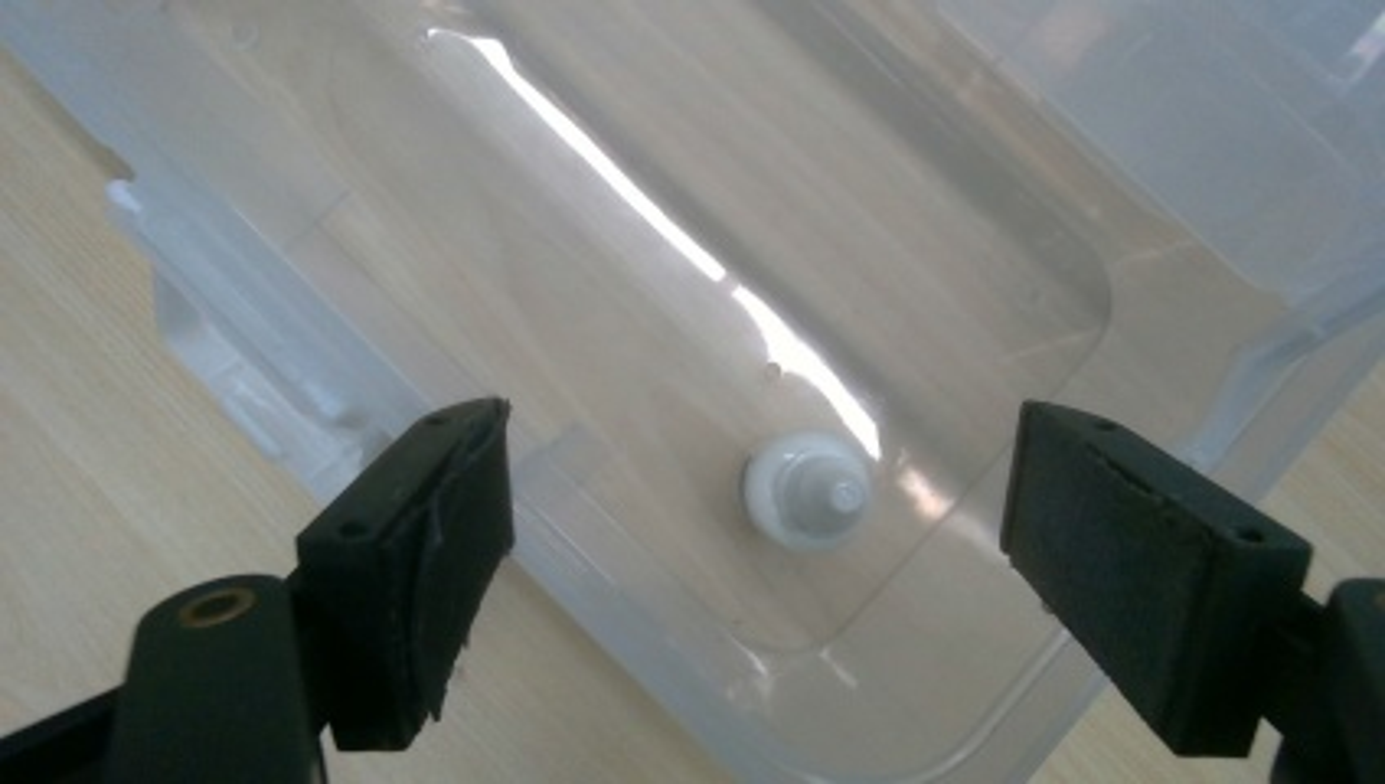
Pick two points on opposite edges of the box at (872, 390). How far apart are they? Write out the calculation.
Physical size ≈ 34.7 cm
Opposite edges: (213, 390), (1347, 390)
Size in pixels = 1347 - 213 = 1134 px
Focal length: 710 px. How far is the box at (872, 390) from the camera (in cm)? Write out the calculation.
Distance from the camera = focal length * physical size / size in pixels = 710 * 34.7 / 1134 = 21.7 cm
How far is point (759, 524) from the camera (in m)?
0.228
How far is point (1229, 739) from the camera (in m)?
0.069
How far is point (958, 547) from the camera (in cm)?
22.9
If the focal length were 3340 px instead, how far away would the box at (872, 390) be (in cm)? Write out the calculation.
Distance from the camera = focal length * physical size / size in pixels = 3340 * 34.7 / 1134 = 102.2 cm
